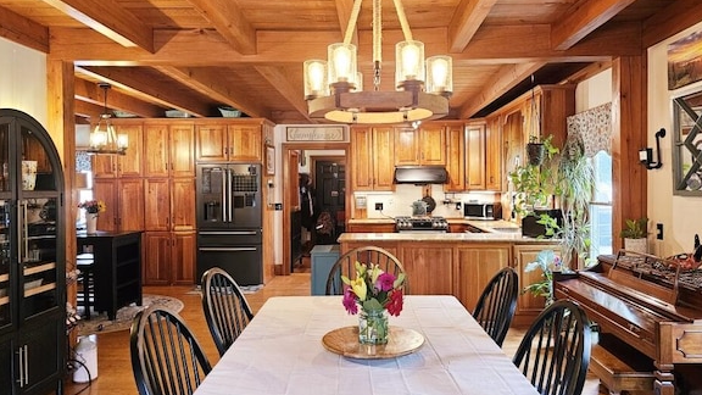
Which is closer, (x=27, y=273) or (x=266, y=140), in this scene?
(x=27, y=273)

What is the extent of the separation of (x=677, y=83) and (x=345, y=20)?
2.02m

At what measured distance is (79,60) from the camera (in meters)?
3.69

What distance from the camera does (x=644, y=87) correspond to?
135 inches

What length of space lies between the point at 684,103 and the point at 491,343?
1.95 meters

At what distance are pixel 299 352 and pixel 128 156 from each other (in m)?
5.91

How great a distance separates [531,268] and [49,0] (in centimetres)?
389

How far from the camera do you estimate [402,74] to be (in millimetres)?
2117

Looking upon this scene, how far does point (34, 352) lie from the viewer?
9.80 ft

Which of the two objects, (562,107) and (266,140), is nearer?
(562,107)

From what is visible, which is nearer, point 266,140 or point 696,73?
point 696,73

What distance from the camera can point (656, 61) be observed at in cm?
332

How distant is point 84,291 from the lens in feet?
17.7

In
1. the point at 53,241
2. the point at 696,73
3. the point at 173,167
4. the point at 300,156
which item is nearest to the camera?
the point at 696,73

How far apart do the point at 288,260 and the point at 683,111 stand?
5.99 meters

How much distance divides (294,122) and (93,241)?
361 cm

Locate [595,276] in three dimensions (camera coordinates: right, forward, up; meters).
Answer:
(1.55, 3.14, -0.50)

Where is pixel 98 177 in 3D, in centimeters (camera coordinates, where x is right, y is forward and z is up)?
(-348, 699, 28)

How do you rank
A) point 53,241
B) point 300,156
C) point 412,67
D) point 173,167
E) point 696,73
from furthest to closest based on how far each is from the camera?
1. point 300,156
2. point 173,167
3. point 53,241
4. point 696,73
5. point 412,67

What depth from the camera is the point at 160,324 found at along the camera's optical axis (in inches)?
70.9

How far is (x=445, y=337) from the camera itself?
6.97ft

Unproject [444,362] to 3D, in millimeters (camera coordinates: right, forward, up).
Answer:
(342, 1818, -605)

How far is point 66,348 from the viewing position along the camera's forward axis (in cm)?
334
